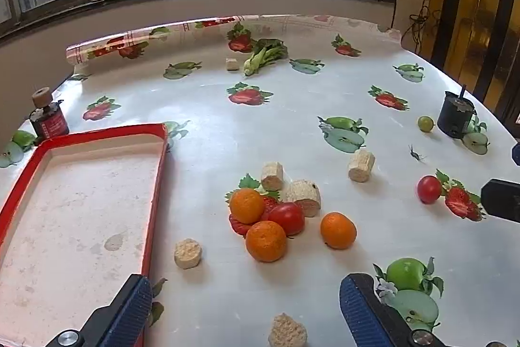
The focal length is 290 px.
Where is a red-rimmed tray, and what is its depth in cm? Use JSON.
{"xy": [72, 229], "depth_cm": 28.8}
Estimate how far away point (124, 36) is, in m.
0.53
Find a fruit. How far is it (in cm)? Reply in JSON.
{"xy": [337, 229], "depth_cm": 25.6}
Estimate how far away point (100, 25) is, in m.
1.13
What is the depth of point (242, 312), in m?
0.23
